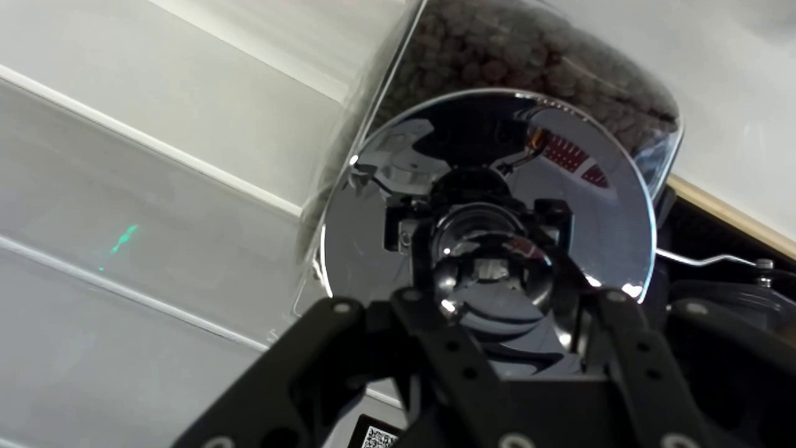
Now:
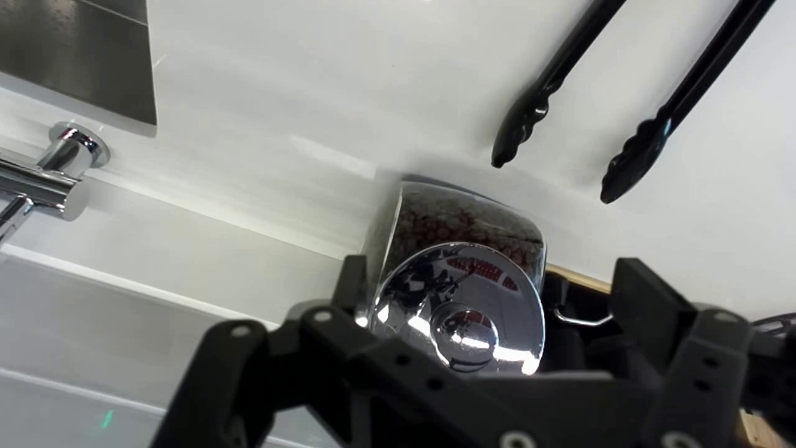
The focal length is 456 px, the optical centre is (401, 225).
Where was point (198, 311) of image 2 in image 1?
[135, 144]
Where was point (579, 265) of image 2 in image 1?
[701, 174]
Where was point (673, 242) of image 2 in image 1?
out of view
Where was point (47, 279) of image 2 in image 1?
out of view
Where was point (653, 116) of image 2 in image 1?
out of view
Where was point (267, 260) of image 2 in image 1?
[242, 89]
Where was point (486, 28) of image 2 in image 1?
out of view
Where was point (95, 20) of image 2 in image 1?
out of view
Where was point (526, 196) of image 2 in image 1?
[660, 39]
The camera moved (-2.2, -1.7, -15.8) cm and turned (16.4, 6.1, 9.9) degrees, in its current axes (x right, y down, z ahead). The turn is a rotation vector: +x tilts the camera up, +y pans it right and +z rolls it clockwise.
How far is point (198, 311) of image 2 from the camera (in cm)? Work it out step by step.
In image 1: (135, 144)
Lens distortion: small
Without the rotation = (135, 144) rotated by (-16.4, -6.1, -9.9) degrees = (65, 329)
Parallax in x = 65 - 198 = -133 px
Pixels from centre = 65 - 401 = -336 px
Depth = (focal length * move right - pixels from centre * move ahead) / parallax = (456 * (-2.2) - (-336) * (-15.8)) / (-133) = (-1003.2 - 5308.8) / (-133) = -6312 / (-133) = 47.5 cm
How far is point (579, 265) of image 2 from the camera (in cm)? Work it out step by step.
In image 1: (701, 174)
Lens distortion: small
Without the rotation = (701, 174) rotated by (-16.4, -6.1, -9.9) degrees = (633, 260)
Parallax in x = 633 - 579 = 54 px
Pixels from centre = 633 - 401 = 232 px
Depth = (focal length * move right - pixels from centre * move ahead) / parallax = (456 * (-2.2) - 232 * (-15.8)) / 54 = (-1003.2 - (-3665.6)) / 54 = 2662.4 / 54 = 49.3 cm
